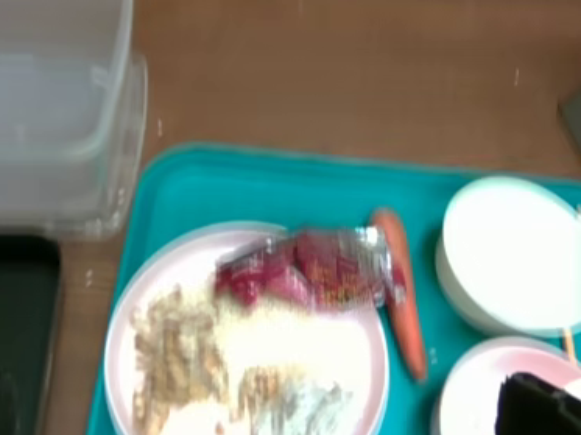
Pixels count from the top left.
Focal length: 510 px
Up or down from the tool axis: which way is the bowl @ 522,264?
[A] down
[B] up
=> A
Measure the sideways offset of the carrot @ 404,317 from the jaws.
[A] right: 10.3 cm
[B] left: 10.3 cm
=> A
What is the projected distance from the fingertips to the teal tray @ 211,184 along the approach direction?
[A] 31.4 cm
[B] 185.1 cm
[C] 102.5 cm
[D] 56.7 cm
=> A
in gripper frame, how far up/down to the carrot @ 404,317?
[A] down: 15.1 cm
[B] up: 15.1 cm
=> A
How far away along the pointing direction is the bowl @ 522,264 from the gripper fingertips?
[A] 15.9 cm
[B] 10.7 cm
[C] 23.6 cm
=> C
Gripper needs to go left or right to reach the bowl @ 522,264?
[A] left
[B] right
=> B
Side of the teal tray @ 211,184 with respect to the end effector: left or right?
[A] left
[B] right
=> A
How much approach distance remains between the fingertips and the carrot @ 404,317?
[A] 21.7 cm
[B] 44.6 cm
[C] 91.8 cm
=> A
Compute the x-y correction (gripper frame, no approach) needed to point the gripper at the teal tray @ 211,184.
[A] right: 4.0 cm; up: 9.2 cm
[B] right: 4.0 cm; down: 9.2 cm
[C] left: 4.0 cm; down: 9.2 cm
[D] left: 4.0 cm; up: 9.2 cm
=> C
